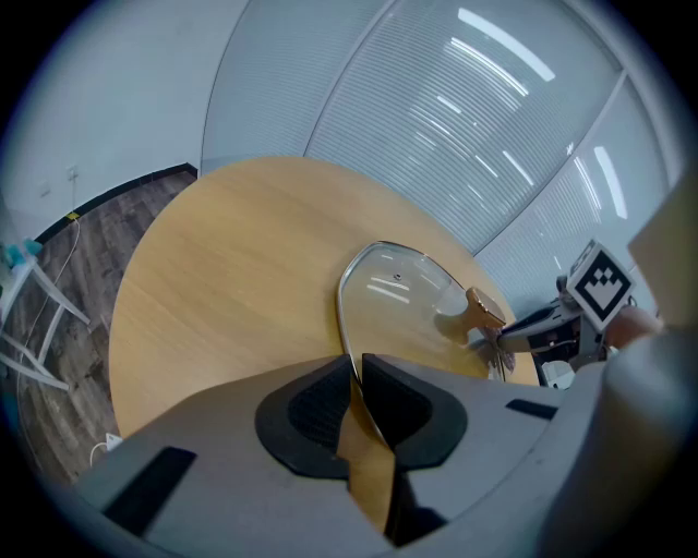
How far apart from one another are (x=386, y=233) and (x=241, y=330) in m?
0.266

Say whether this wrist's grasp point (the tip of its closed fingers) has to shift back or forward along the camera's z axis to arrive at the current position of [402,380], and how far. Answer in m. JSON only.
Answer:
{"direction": "back", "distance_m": 0.037}

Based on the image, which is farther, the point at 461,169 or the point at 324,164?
the point at 461,169

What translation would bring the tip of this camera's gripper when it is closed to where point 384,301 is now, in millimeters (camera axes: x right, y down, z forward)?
(26, -29, 55)

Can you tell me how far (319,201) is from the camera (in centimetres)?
24.9

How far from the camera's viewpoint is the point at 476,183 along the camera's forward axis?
1.835 feet

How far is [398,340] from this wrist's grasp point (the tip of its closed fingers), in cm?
5.3

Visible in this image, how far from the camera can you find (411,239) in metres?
0.341

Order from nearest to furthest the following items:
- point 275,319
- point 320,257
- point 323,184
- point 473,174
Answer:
point 275,319, point 320,257, point 323,184, point 473,174

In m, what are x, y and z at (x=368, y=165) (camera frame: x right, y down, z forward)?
(0.082, -0.541, 0.697)

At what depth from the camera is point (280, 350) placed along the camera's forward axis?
0.097 m

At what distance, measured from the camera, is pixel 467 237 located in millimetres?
697

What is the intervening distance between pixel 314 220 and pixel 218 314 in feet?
0.521

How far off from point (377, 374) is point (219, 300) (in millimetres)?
113

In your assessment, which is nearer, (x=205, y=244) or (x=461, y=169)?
(x=205, y=244)

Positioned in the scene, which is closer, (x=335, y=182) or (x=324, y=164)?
(x=335, y=182)

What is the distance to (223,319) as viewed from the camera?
88 mm

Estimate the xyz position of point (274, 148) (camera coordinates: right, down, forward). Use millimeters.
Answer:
(-454, -767, 777)

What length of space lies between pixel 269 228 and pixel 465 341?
0.276 metres

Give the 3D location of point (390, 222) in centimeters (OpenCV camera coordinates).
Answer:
(8.7, -11.9, 34.2)

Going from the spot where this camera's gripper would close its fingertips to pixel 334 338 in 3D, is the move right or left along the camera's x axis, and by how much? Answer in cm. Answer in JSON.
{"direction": "left", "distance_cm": 2.1}

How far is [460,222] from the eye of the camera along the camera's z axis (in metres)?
0.678

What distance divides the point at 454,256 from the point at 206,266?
533mm

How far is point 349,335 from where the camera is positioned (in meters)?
0.137

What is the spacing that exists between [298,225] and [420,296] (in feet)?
0.572

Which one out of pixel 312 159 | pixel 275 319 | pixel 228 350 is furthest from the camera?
pixel 312 159

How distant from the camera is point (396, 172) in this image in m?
0.673
